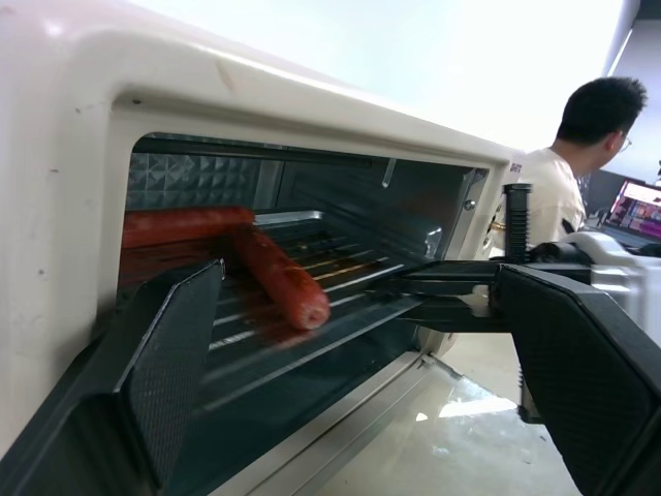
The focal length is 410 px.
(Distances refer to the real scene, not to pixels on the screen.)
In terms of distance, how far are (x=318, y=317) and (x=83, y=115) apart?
0.503 feet

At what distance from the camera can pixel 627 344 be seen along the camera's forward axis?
64 millimetres

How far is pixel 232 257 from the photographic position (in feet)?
0.886

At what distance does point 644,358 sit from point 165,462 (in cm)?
7.8

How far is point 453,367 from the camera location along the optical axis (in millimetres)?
366

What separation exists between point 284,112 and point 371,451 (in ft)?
0.734

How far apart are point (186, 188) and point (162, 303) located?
0.282m

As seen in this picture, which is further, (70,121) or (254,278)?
(254,278)

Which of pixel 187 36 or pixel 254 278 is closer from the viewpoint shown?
pixel 187 36

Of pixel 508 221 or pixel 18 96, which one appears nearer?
pixel 18 96

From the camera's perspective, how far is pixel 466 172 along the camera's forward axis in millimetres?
279

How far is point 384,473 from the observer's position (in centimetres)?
24.3

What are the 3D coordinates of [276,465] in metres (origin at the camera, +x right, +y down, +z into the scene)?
(-0.029, 0.116, 0.216)

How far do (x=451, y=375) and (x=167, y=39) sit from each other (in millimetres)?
342

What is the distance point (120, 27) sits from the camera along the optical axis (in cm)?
7.2

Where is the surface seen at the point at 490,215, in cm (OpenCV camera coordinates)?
(11.6, -2.5, 29.5)

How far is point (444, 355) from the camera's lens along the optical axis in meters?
0.377

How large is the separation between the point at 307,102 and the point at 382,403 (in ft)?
0.791

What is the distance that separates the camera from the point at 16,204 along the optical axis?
0.071 meters

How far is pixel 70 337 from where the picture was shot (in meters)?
0.077

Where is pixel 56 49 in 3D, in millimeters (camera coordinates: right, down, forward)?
(-46, -33, 67)
